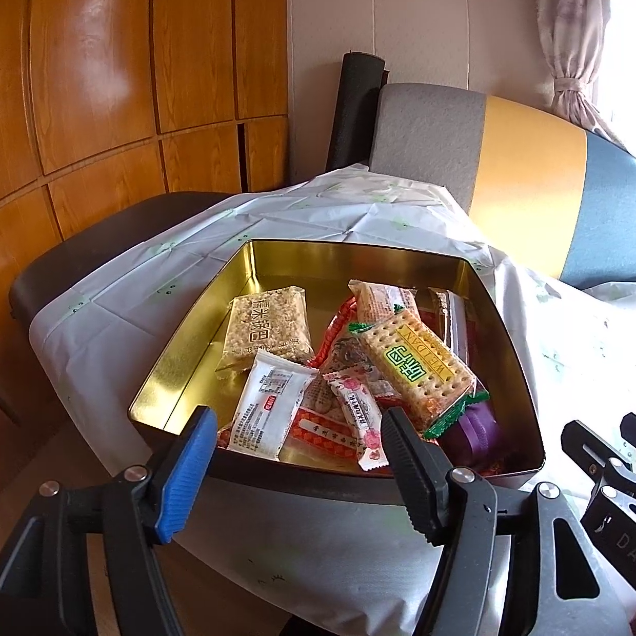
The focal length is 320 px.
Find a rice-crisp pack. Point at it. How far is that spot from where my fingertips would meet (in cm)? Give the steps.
Where the fingertips would meet: at (297, 409), depth ≈ 13.1 cm
Rice-crisp pack: at (265, 325), depth ≈ 28.5 cm
Ahead = object depth - fingertip depth = 28.5 - 13.1 = 15.4 cm
Right of the fingertips ≈ -2.8 cm
Down from the fingertips ≈ -3.6 cm
Straight-line distance = sqrt(ahead^2 + right^2 + down^2) = sqrt(15.4^2 + (-2.8)^2 + (-3.6)^2) = 16.1 cm
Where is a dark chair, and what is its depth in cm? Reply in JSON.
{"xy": [96, 247], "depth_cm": 53.5}
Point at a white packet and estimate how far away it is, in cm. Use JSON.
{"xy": [271, 401], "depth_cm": 21.5}
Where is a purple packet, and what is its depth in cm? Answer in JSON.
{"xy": [476, 429], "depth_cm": 18.1}
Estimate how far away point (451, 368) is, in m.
0.204
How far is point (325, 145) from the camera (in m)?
1.264
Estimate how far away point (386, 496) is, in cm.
16.8
